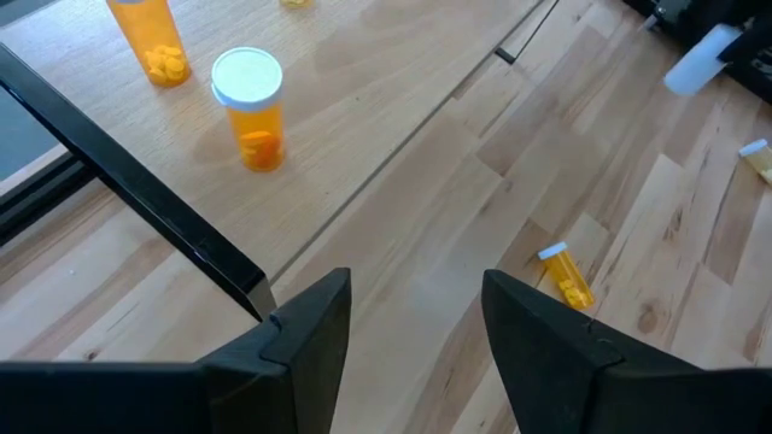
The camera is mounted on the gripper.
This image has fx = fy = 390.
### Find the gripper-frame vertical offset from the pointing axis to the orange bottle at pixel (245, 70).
A correction of 0.059 m up.

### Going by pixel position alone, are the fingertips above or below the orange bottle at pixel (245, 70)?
The fingertips appear below the orange bottle at pixel (245, 70) in the photo.

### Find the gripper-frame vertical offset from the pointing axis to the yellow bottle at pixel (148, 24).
A correction of 0.079 m up.

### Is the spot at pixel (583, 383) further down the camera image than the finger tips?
Yes.

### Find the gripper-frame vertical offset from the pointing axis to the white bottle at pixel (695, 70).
A correction of 0.064 m up.

